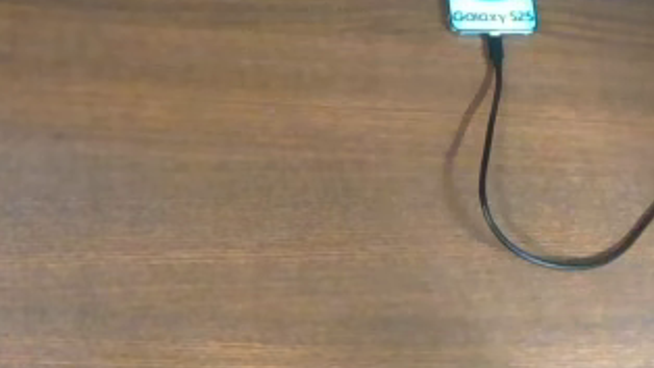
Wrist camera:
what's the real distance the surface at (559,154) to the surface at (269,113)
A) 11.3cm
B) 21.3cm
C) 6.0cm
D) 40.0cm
B)
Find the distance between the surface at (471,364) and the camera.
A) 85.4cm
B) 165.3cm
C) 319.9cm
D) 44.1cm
D)
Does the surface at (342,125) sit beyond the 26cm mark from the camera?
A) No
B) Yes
B)
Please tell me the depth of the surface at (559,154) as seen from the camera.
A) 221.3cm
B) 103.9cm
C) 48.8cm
C)
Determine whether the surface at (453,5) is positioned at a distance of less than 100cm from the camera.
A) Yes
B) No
A)
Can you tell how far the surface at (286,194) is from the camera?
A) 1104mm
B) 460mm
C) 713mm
B)
